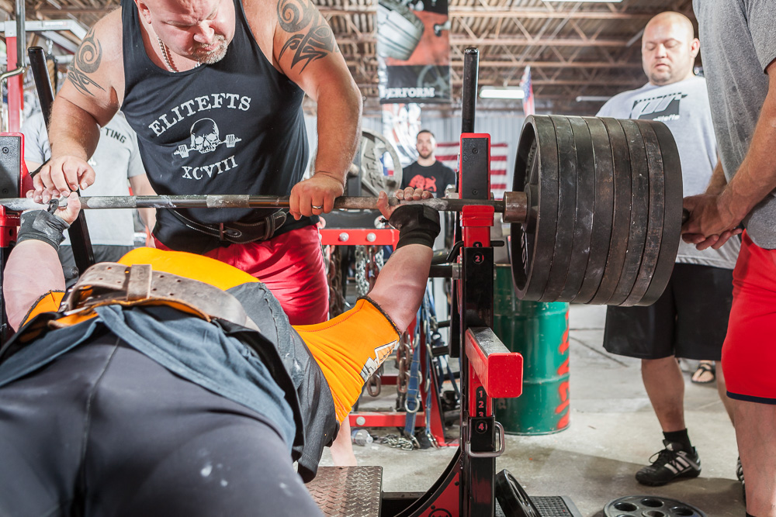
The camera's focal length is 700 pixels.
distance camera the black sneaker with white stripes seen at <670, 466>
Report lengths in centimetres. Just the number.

247

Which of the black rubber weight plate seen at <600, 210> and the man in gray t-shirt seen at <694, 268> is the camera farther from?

man in gray t-shirt

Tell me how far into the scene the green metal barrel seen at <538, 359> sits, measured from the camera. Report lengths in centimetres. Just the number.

291

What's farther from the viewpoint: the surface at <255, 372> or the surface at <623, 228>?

surface at <623, 228>

